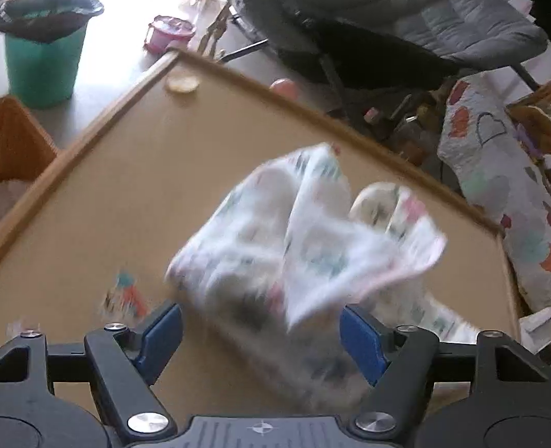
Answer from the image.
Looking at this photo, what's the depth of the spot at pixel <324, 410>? 21.6 cm
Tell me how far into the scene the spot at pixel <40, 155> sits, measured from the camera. 60.8 cm
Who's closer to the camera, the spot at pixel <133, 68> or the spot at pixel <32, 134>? the spot at pixel <32, 134>
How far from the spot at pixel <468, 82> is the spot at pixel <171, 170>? 115.8 cm
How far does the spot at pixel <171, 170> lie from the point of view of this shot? 30.0 cm
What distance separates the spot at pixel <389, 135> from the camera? 135.3 cm
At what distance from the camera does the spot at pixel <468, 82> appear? 110.3 cm
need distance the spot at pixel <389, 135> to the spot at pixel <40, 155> 114.5 cm
